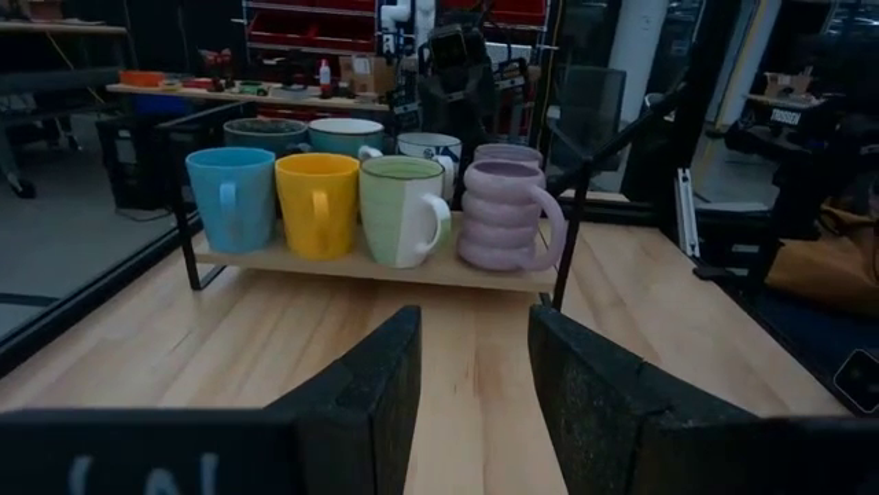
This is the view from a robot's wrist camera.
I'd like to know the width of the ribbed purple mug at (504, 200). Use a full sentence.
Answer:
For the ribbed purple mug at (504, 200), the width is 4.2 inches.
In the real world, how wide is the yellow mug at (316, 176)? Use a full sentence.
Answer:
The real-world width of the yellow mug at (316, 176) is close to 2.9 inches.
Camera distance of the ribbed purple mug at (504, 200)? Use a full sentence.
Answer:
In camera coordinates, the ribbed purple mug at (504, 200) has a depth of 17.5 inches.
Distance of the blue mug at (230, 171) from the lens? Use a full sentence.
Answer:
Relative to the camera, the blue mug at (230, 171) sits at a depth of 17.1 inches.
